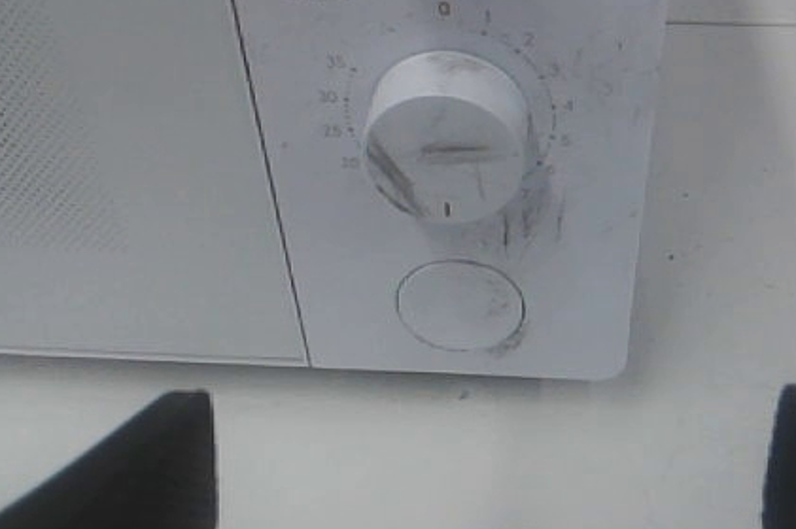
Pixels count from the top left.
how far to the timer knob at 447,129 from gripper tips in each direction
About 0.8 cm left, 1.7 cm up and 9.3 cm forward.

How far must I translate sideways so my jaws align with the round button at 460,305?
Probably 0.6 cm left.

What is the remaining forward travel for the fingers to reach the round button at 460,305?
Approx. 13.1 cm.

